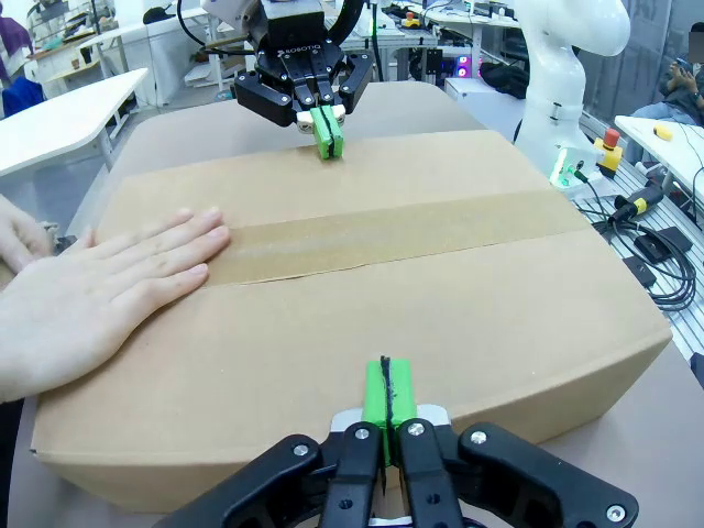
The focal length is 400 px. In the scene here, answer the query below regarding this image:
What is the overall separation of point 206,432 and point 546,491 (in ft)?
0.434

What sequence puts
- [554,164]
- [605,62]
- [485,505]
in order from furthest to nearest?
1. [605,62]
2. [554,164]
3. [485,505]

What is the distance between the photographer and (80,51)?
2492 millimetres

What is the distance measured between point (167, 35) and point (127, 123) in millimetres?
914

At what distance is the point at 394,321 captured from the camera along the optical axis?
193 mm

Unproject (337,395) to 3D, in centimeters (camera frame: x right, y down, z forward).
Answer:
(-0.5, 5.5, 16.6)

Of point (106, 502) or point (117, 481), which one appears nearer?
point (117, 481)

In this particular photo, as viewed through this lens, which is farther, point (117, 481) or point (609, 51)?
point (609, 51)

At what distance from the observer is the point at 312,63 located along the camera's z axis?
1.023 feet

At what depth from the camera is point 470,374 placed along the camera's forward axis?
0.559 ft

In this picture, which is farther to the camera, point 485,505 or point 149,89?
point 149,89

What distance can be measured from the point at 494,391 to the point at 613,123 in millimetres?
3805

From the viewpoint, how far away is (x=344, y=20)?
319mm

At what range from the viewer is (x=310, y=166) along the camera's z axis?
0.299m

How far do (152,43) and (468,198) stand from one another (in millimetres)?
3526

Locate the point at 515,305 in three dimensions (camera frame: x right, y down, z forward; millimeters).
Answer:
(88, 20, 197)

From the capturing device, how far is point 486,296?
0.203 metres

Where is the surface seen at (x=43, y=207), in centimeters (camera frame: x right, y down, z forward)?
(-197.7, -39.1, 201.0)

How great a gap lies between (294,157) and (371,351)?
0.190 meters

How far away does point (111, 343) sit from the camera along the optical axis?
17.1 centimetres

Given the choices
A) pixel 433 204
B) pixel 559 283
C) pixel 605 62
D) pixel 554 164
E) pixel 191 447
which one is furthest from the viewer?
pixel 605 62

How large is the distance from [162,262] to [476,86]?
6.842 feet

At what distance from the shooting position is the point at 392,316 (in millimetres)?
196
